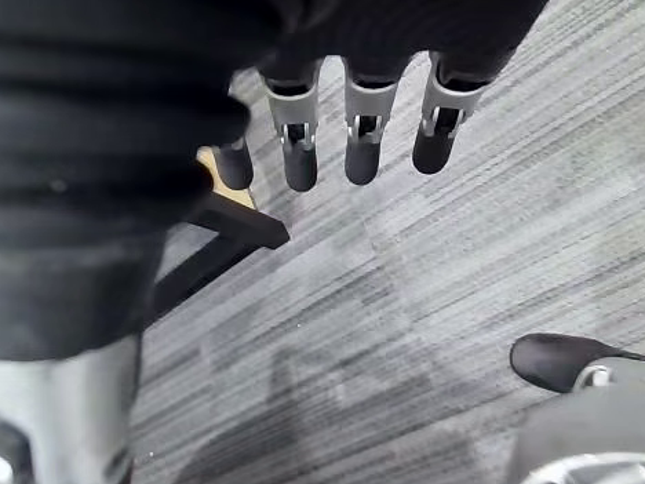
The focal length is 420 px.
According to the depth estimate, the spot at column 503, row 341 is 60 cm from the camera.
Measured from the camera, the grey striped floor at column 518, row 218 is 62 cm away.
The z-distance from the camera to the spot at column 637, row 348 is 55 cm.
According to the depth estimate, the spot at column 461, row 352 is 62 cm from the camera.
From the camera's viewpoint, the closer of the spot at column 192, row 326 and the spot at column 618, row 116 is the spot at column 618, row 116.
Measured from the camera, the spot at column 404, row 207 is 69 cm away.
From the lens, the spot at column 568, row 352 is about 48 cm away.
